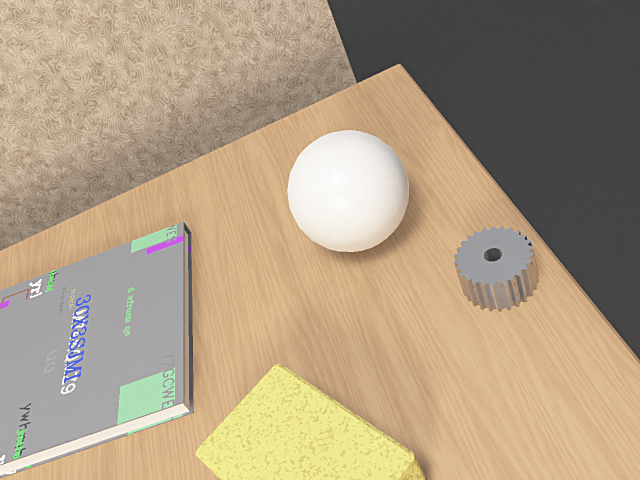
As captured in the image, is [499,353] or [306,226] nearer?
[499,353]

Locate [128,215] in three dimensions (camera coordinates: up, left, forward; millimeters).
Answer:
(18, 137, 512)

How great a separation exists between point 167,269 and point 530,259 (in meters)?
0.216

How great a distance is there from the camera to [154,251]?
0.454 metres

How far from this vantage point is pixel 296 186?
1.237ft

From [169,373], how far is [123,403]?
2.8cm

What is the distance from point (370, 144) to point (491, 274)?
93 mm

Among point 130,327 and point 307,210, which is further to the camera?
point 130,327

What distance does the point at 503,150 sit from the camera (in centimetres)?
148.3

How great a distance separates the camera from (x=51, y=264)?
1.649 feet

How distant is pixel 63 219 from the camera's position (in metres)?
0.949

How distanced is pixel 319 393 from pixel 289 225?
152mm

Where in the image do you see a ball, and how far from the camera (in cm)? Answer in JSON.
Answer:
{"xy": [348, 191], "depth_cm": 36.2}

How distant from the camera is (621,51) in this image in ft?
5.161

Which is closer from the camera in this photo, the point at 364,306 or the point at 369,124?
the point at 364,306

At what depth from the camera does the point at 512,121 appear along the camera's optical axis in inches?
60.47

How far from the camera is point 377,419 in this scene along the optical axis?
0.329m

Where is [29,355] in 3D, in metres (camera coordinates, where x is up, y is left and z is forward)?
(-0.069, 0.173, 0.426)
